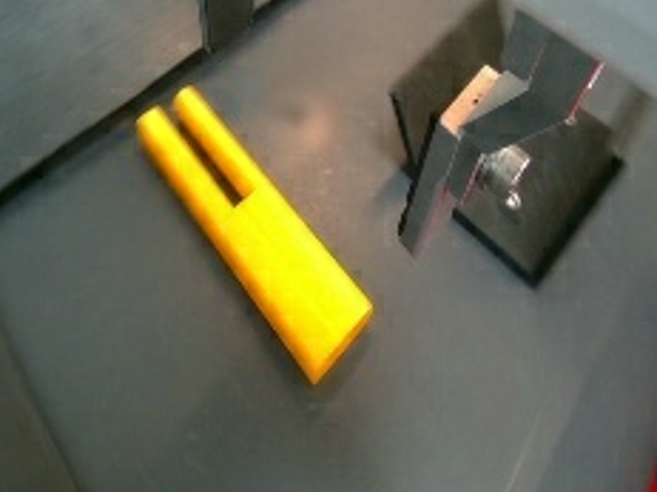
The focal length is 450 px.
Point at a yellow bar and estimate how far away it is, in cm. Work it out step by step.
Location: (288, 274)
Endpoints: (222, 253), (289, 205)
Apparent size = √((289 - 222)² + (253 - 205)²) = 82 px
Real size ≈ 3.9 cm
Distance = focal length · real size / apparent size = 450 · 3.9 / 82 = 21.4 cm
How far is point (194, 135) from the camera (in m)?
0.264
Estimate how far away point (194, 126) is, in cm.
26.2
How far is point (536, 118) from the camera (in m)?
0.085
